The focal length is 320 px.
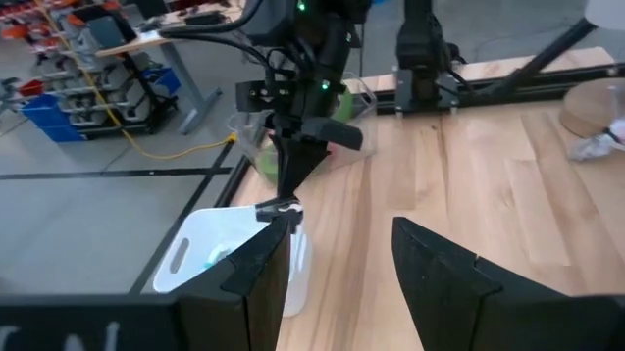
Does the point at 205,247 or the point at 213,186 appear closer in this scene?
the point at 205,247

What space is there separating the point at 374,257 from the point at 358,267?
0.088 feet

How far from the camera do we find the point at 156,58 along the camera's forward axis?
3.827 m

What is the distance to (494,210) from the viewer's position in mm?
454

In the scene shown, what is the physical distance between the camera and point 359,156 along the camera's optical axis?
1.997 feet

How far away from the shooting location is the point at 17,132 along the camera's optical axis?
3.848 meters

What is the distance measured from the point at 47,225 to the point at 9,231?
34.7 cm

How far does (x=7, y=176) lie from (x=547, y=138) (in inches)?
164.04

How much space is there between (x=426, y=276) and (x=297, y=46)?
29.2 centimetres

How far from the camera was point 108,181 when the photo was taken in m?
2.483

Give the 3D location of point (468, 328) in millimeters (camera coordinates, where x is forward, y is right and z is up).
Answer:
(63, 31, -31)

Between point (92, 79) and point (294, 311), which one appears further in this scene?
point (92, 79)

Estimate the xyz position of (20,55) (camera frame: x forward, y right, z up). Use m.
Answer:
(4.064, -3.738, 1.536)

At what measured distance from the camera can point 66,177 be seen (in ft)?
8.919

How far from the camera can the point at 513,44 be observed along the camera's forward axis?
8.191 ft

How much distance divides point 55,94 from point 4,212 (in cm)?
106.3

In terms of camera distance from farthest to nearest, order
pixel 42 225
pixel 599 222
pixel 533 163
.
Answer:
1. pixel 42 225
2. pixel 533 163
3. pixel 599 222

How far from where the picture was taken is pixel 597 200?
0.424m

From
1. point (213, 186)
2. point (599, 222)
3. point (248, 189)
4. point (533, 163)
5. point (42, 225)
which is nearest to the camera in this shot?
point (599, 222)

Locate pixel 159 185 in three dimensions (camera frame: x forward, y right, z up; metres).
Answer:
(2.261, -1.091, -0.074)

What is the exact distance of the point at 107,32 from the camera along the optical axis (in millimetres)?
2222

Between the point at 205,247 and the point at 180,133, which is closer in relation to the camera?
the point at 205,247

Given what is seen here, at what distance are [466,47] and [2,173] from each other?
4492 mm
